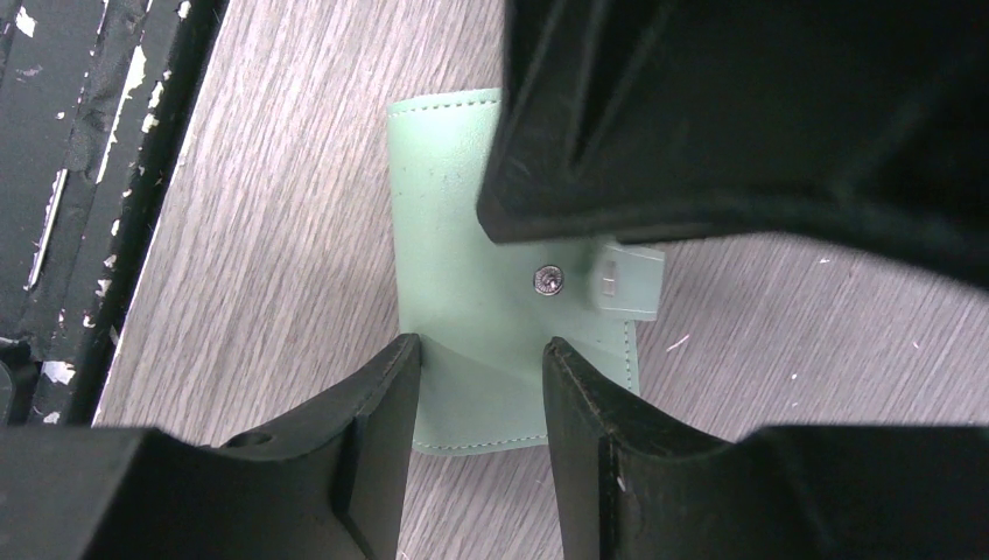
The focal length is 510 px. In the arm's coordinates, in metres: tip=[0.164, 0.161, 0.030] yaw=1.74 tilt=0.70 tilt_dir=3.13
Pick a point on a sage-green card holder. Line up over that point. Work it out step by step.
Sage-green card holder: at (485, 321)
Going straight down, the gripper lands at: (478, 347)
Error right in the picture: about 0.002 m
Error up in the picture: about 0.008 m
Picture right, in the arm's axes = (cos(yaw), sin(yaw)) = (cos(1.74), sin(1.74)) = (-0.168, 0.986)
Picture up, in the arm's axes = (-sin(yaw), cos(yaw)) = (-0.986, -0.168)
Move = error right * picture right + error up * picture up = 0.002 * (-0.168, 0.986) + 0.008 * (-0.986, -0.168) = (-0.008, 0.001) m
New position = tip + move = (0.164, 0.161) + (-0.008, 0.001) = (0.156, 0.162) m
Length of the move = sqrt((-0.008)^2 + 0.001^2) = 0.008 m
Lined up before the move (within 0.02 m)? 0.008 < 0.02, so yes
